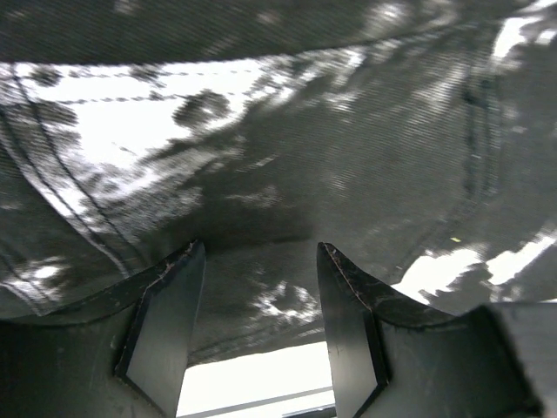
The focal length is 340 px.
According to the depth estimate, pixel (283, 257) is 17.3 cm from the camera.
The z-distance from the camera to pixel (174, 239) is 15.3 cm.
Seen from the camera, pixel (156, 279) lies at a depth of 10.0 cm.
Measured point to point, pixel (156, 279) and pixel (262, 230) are 6.8 cm apart.
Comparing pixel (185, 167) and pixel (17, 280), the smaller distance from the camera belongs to pixel (185, 167).
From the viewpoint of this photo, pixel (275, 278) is 18.2 cm away.
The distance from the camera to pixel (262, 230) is 16.0 cm.
